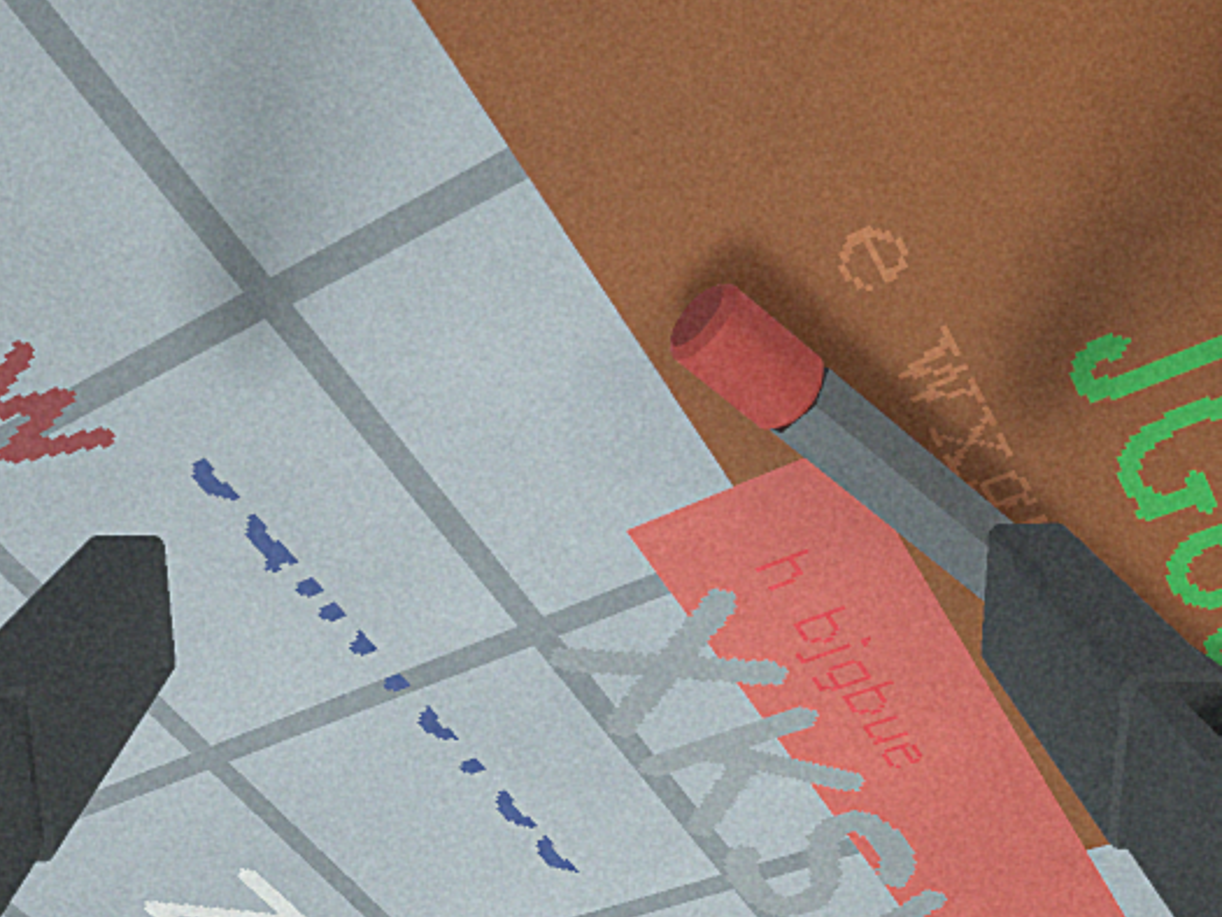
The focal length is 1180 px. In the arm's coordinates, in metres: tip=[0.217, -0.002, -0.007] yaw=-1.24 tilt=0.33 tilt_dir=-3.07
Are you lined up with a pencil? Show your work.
Pencil: pixel (834, 429)
Going straight down, the gripper lands at: (592, 453)
Offset right in the picture ≈ 0.025 m
Offset up in the picture ≈ 0.011 m
Picture right, in the arm's axes = (cos(yaw), sin(yaw)) = (cos(-1.24), sin(-1.24)) = (0.325, -0.946)
Picture up, in the arm's axes = (-sin(yaw), cos(yaw)) = (0.946, 0.325)
Move = offset right × picture right + offset up × picture up = 0.025 × (0.325, -0.946) + 0.011 × (0.946, 0.325) = (0.019, -0.020) m
Goal = tip + move = (0.217, -0.002) + (0.019, -0.020) = (0.236, -0.022) m
Distance to move = √(0.019² + (-0.020)²) = 0.028 m
Lined up (within 0.02 m)? 0.028 ≥ 0.02, so no
